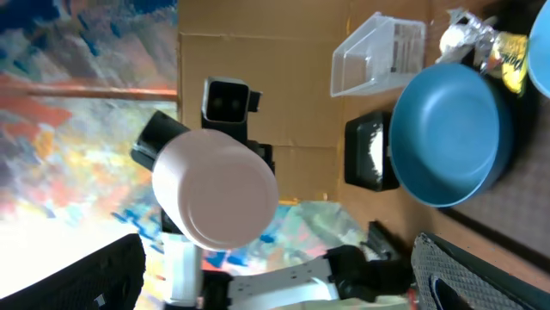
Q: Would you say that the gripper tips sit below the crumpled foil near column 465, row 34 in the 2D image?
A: Yes.
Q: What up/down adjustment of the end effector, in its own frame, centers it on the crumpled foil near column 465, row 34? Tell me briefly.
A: Estimate: 6.2 cm up.
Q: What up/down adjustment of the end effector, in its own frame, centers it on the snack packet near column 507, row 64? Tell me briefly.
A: Estimate: 3.5 cm up.
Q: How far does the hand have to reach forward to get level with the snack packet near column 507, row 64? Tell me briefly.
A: Around 24.1 cm to go.
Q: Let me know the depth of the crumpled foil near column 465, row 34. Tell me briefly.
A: 37.7 cm or so.
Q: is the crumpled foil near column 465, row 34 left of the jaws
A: no
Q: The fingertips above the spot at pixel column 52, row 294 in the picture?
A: Yes.
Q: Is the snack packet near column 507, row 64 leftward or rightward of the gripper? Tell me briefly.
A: Right, that's it.
